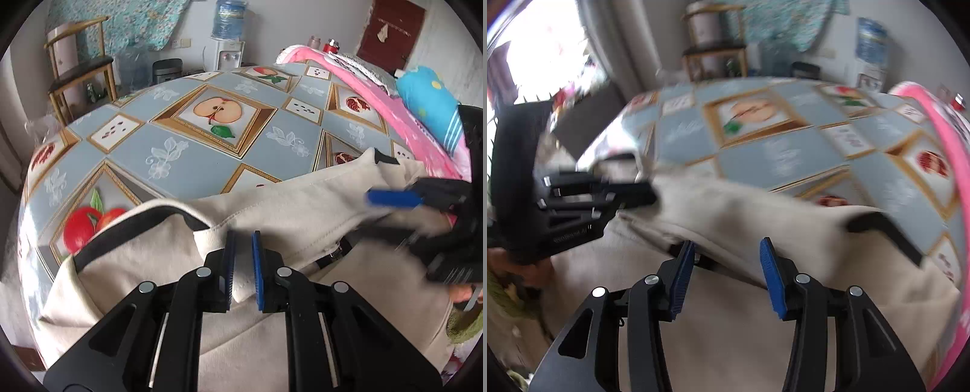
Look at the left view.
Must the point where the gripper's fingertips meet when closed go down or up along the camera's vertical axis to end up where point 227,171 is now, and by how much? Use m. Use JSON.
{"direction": "up", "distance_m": 0.055}

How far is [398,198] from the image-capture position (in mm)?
121

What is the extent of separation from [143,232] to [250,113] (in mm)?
205

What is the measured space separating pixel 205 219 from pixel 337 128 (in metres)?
0.266

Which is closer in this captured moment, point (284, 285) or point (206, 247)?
point (284, 285)

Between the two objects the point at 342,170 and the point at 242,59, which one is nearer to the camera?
the point at 342,170

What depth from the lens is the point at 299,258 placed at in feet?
0.385

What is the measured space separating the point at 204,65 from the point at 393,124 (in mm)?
1687

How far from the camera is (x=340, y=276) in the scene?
0.387 ft

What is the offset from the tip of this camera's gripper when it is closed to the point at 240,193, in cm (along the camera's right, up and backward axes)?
(-0.2, 3.4, -0.4)

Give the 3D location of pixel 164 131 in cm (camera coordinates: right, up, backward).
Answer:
(-9.4, 7.2, -19.8)

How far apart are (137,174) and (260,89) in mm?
253

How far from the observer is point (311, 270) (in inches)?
4.74

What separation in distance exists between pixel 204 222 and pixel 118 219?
61mm

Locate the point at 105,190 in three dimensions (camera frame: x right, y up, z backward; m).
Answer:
(-0.132, 0.001, -0.142)

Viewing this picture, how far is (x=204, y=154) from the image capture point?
0.184 m

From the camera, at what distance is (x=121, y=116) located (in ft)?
0.682

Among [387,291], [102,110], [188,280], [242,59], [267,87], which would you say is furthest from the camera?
[242,59]

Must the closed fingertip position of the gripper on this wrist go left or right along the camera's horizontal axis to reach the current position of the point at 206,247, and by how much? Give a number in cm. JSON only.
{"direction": "left", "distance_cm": 2.2}

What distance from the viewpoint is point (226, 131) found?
211mm

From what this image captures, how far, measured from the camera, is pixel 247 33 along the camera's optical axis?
4.254 ft

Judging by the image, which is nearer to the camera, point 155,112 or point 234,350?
point 234,350

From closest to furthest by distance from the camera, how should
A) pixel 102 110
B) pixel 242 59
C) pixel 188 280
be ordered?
pixel 188 280, pixel 102 110, pixel 242 59

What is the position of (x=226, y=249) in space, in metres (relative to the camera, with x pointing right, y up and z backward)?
(-0.009, -0.031, -0.097)

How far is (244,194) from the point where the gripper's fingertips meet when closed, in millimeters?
33

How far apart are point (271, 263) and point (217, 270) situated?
2.6 centimetres

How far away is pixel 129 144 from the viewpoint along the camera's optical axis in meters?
0.180
